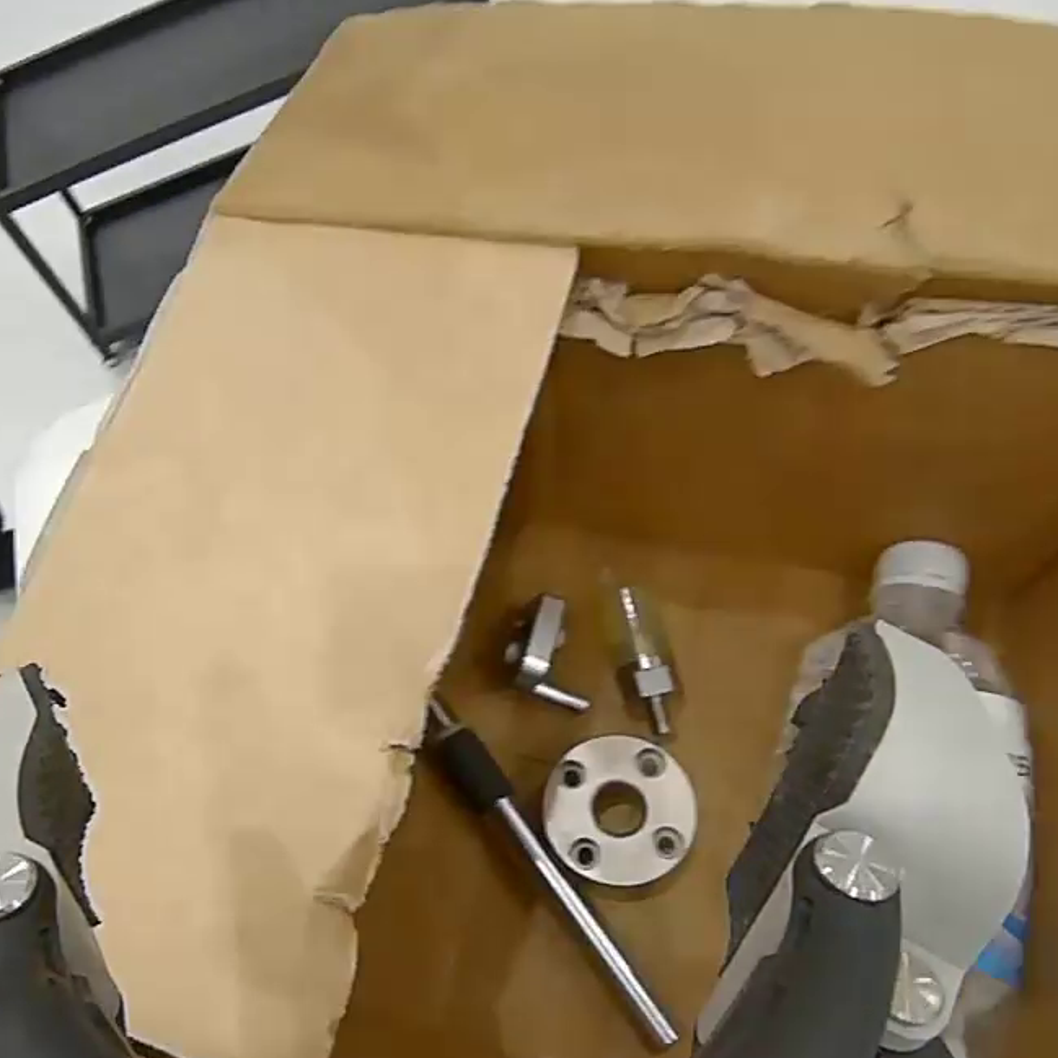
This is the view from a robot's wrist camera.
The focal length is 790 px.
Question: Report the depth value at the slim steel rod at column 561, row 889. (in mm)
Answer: 293 mm

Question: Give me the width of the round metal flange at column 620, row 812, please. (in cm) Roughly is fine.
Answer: 6 cm

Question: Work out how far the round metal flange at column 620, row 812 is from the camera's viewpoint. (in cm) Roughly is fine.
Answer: 31 cm

